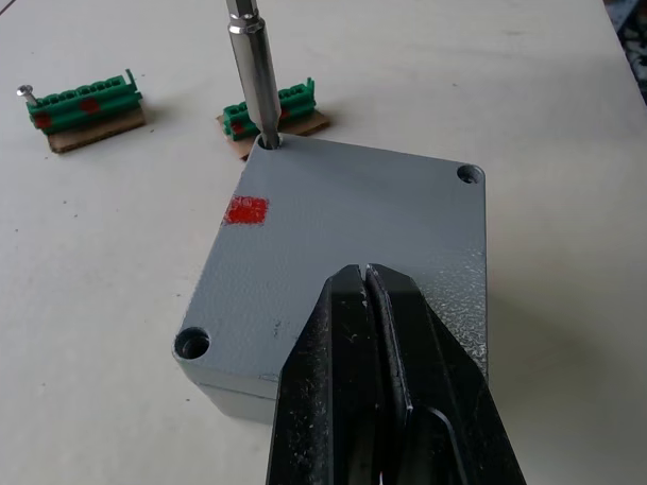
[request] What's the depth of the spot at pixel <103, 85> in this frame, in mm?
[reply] 197 millimeters
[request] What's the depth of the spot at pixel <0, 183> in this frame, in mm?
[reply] 185 millimeters
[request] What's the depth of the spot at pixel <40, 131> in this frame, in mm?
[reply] 203 millimeters
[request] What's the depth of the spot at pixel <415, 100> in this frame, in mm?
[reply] 231 millimeters
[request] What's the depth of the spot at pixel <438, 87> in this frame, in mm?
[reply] 238 millimeters
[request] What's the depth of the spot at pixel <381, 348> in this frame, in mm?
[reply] 76 millimeters
